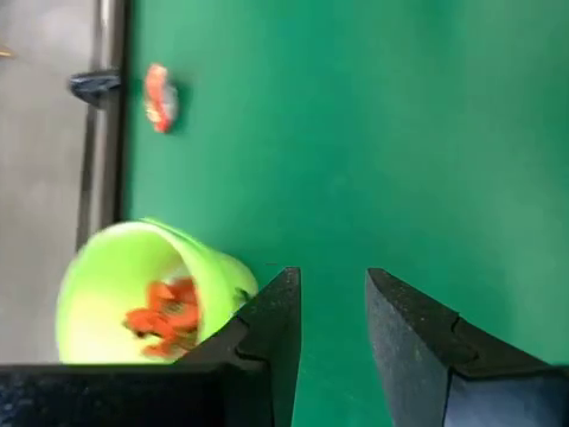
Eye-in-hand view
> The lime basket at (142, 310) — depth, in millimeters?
360 millimeters
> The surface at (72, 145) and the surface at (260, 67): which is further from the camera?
The surface at (72, 145)
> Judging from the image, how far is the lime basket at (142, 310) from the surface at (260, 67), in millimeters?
274 millimeters
